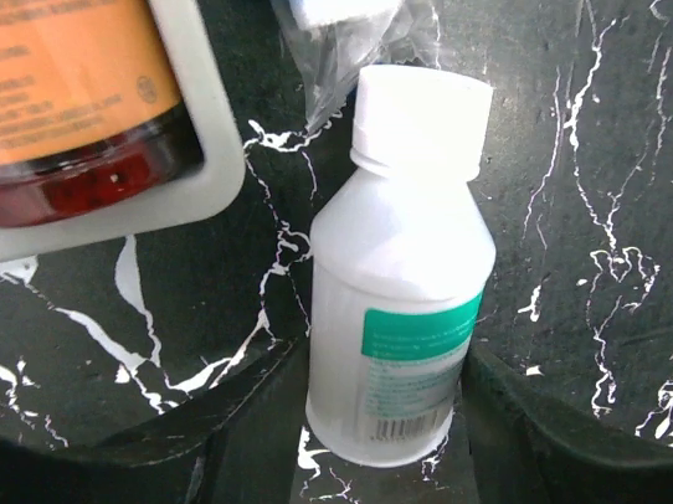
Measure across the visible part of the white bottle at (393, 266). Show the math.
Physical span ≈ 4.2 cm
Edges: (315, 265), (492, 269)
Span in pixels = √((492 - 315)² + (269 - 265)²) = 177 px
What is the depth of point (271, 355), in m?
0.13
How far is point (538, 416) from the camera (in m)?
0.09
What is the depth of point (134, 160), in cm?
8.2
